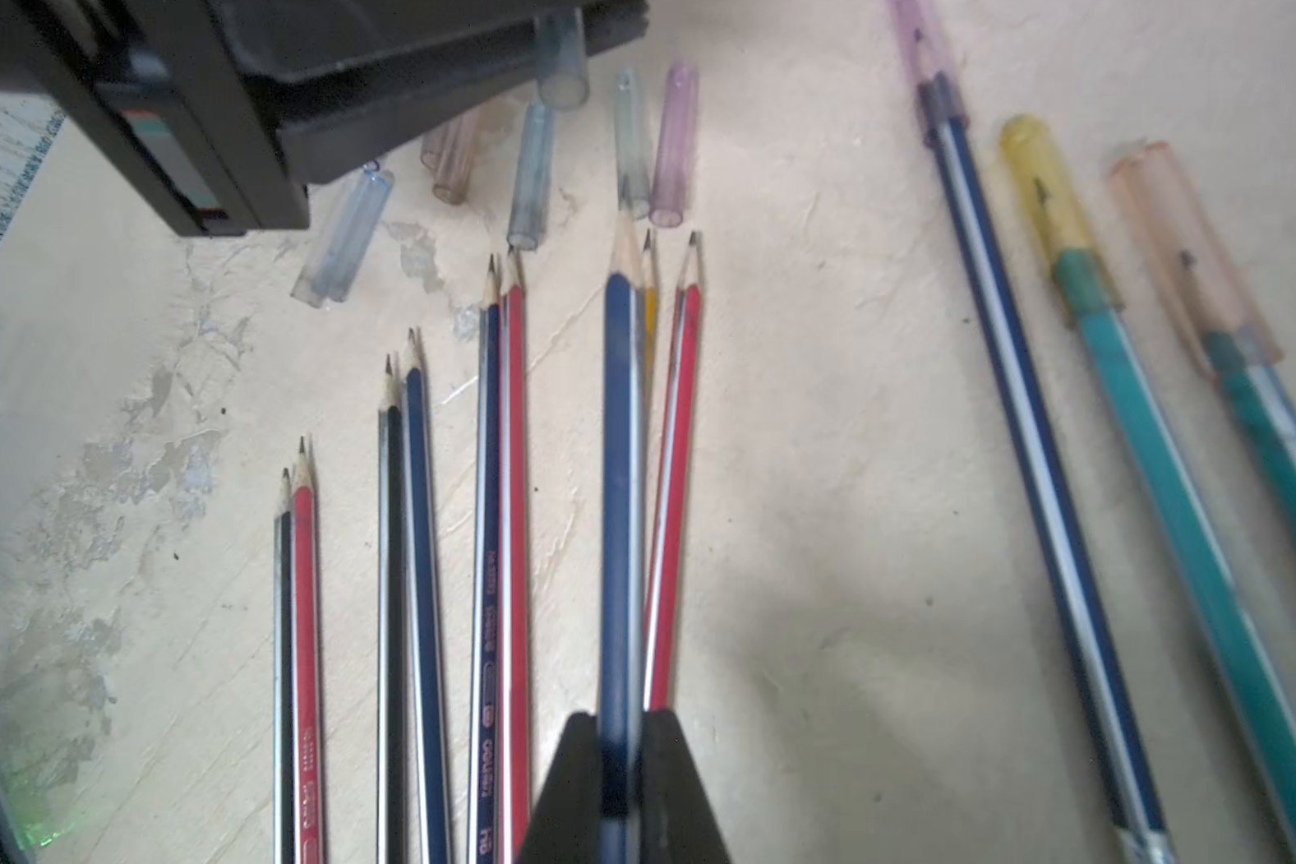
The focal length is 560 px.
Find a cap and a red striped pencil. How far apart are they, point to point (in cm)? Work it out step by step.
Cap: at (1207, 299), depth ≈ 11.0 cm
Red striped pencil: at (687, 306), depth ≈ 14.8 cm
Difference across the image ≈ 9.9 cm
Depth difference = 14.8 - 11.0 = 3.8 cm
Straight-line distance = sqrt(difference across the image^2 + depth difference^2) = sqrt(9.9^2 + 3.8^2) = 10.6 cm
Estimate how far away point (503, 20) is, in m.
0.100
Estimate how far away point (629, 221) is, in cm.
16.6
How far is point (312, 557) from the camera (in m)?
0.185
